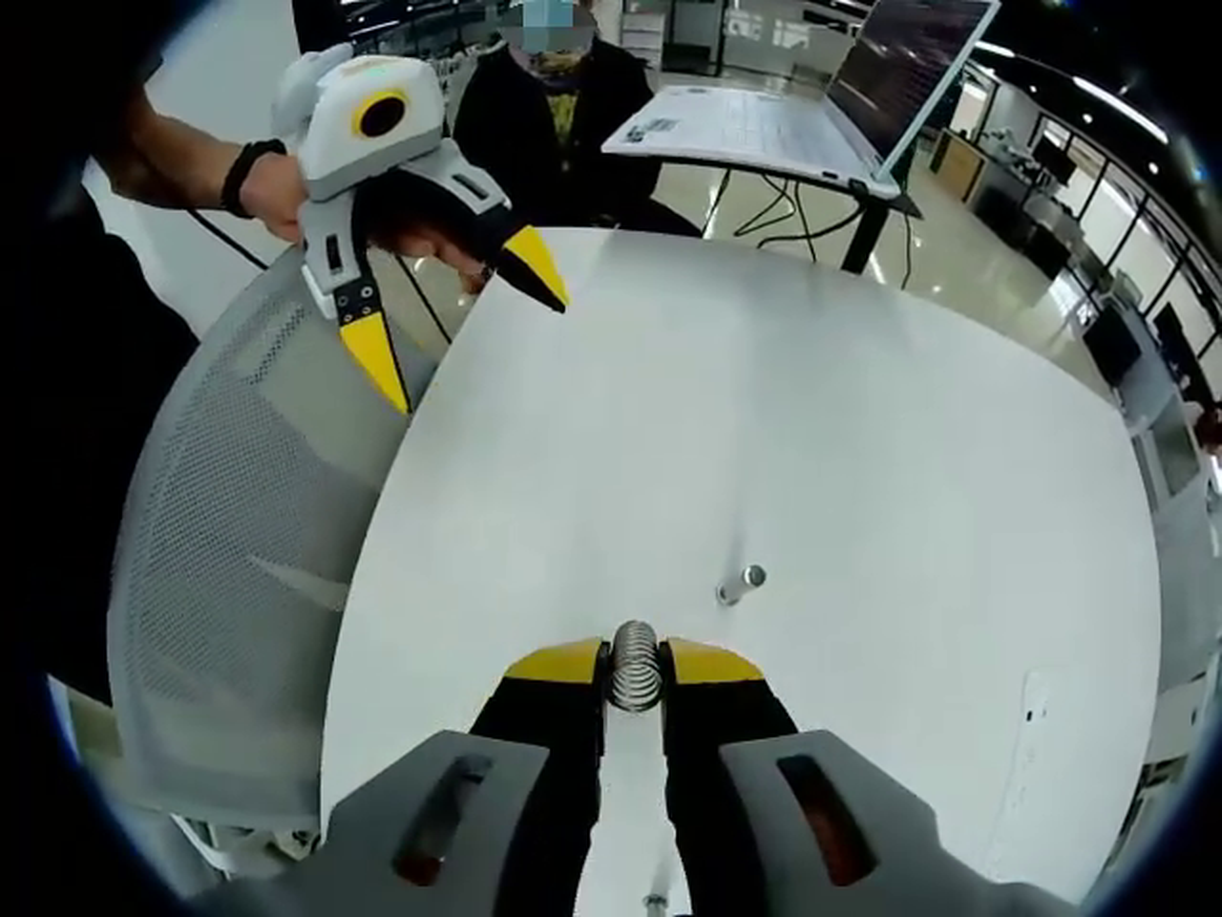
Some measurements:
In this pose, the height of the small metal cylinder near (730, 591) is 6 centimetres.
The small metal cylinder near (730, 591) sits 22 centimetres from the camera.
